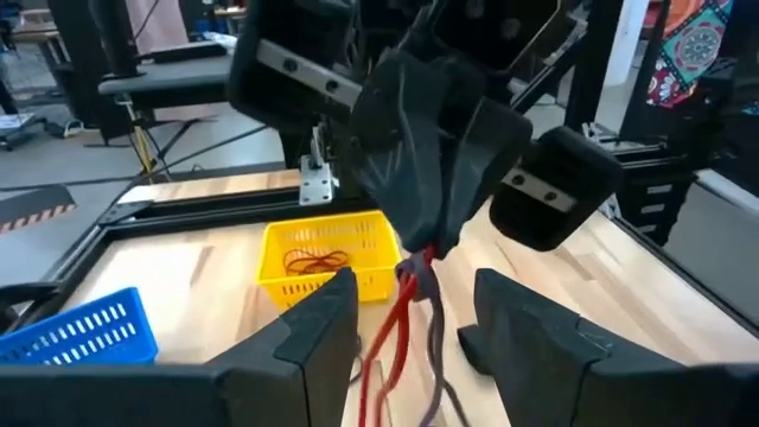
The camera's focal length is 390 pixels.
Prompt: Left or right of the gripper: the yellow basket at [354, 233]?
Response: That's left.

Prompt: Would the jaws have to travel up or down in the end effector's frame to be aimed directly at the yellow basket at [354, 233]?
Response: In the gripper's frame, the vertical direction toward the yellow basket at [354, 233] is down.

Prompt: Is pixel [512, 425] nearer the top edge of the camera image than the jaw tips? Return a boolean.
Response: False.

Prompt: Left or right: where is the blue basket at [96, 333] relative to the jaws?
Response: From what I can see, left.

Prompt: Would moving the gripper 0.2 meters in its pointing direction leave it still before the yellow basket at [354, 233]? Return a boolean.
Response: true

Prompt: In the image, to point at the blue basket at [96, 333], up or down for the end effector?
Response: It has to go down to point at the blue basket at [96, 333].

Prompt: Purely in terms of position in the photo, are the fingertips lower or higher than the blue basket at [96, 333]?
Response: In the photo, the fingertips appear higher than the blue basket at [96, 333].

